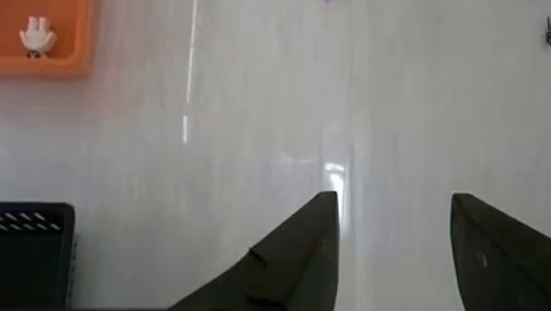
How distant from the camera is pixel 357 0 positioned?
36.3cm

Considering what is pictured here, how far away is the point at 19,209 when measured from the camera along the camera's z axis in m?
0.271

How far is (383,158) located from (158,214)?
16.1cm

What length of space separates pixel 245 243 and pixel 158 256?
55 mm

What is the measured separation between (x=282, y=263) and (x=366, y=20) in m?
0.322

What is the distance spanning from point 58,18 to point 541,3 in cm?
38.2

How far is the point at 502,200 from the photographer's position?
34.1 centimetres

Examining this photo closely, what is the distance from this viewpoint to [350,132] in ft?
1.130

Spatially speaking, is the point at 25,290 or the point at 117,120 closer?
the point at 25,290

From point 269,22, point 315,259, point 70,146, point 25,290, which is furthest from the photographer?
point 269,22

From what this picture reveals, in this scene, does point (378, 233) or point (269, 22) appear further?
point (269, 22)

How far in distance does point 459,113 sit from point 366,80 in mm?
79

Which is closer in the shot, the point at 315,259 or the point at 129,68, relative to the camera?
the point at 315,259

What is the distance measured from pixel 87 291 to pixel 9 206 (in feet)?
0.253

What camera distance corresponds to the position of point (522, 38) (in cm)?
36.7

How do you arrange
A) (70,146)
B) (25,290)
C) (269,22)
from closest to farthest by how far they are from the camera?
1. (25,290)
2. (70,146)
3. (269,22)

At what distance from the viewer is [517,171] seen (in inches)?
13.61

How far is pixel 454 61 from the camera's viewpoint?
14.13 inches

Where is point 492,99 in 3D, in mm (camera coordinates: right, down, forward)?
(175, -45, 355)

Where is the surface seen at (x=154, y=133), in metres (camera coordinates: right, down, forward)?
(-0.081, -0.015, 0.337)

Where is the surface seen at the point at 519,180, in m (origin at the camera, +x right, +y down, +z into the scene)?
(0.192, 0.020, 0.344)

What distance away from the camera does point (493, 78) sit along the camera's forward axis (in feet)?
1.175

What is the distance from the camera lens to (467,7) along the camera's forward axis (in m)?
0.368
